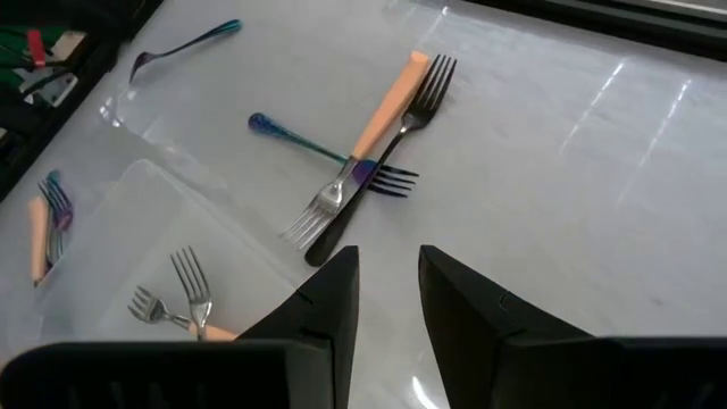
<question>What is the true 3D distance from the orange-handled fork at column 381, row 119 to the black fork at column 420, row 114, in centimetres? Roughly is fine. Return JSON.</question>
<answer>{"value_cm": 3}</answer>
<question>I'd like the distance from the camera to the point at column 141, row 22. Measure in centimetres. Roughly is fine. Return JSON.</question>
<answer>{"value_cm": 54}</answer>
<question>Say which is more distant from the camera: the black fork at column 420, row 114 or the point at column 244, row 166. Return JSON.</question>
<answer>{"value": "point at column 244, row 166"}</answer>
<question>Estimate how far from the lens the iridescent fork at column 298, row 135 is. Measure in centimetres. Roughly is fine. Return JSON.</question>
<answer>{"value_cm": 36}</answer>
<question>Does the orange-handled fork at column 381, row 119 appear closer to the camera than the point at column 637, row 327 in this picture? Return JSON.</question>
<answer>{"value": false}</answer>
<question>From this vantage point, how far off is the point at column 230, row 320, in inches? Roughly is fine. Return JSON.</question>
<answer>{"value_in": 12}</answer>
